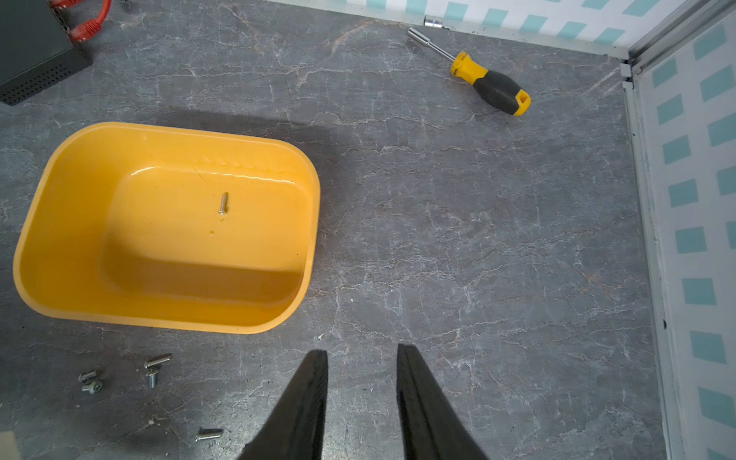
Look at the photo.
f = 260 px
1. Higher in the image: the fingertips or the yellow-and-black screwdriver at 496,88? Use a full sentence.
The yellow-and-black screwdriver at 496,88 is higher in the image.
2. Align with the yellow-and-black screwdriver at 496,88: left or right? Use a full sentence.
To center on the yellow-and-black screwdriver at 496,88, the arm must translate right.
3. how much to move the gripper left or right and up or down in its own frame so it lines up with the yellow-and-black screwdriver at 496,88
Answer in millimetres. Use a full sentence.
The in-plane displacement from the gripper axis to the yellow-and-black screwdriver at 496,88 amounts to 168 mm right and 84 mm up.
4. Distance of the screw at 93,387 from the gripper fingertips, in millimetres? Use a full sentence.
The screw at 93,387 sits 315 mm from the gripper's fingertips.
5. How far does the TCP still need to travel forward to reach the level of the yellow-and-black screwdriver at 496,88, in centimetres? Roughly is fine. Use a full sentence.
Measured along the approach axis, the fingertips are short of the yellow-and-black screwdriver at 496,88 by 30 cm.
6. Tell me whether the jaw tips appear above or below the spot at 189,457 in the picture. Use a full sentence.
The jaw tips appear above the spot at 189,457 in the picture.
